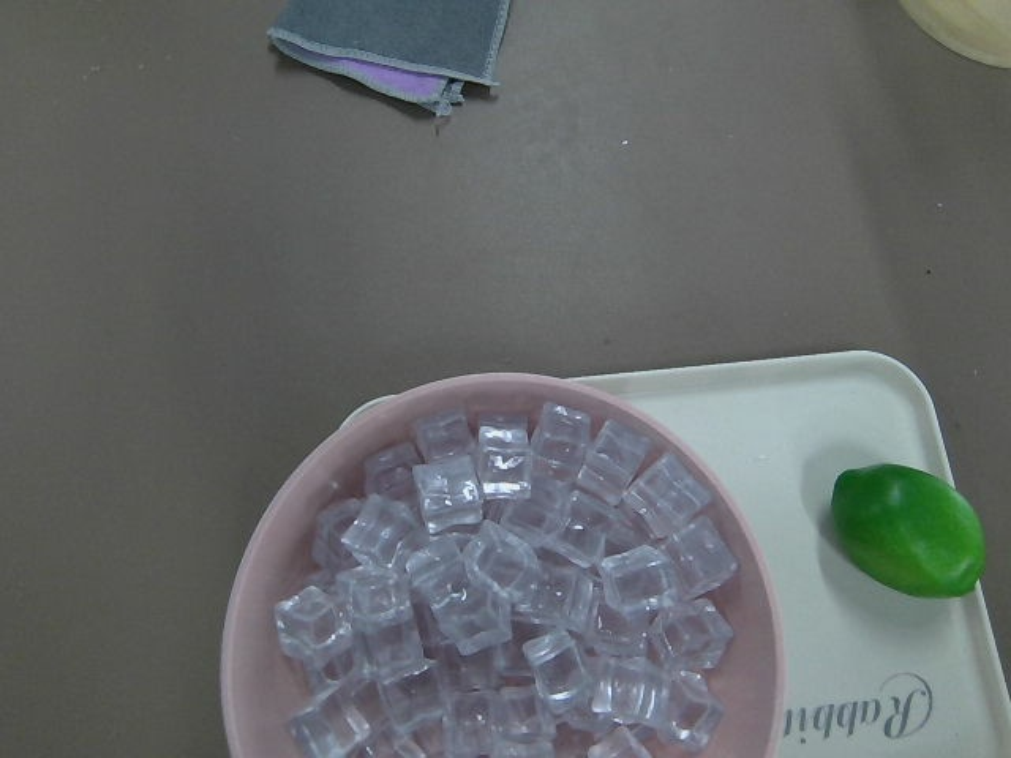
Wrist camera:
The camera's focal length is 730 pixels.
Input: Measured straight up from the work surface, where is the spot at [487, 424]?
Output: 8.0 cm.
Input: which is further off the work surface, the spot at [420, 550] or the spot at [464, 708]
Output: The spot at [420, 550].
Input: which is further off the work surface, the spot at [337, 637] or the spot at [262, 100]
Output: The spot at [337, 637].
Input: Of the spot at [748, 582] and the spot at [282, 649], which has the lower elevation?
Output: The spot at [282, 649].
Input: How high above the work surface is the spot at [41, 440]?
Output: 0.0 cm.
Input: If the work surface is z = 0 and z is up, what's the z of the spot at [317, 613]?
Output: 6.8 cm.
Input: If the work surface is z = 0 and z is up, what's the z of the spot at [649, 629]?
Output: 6.4 cm.
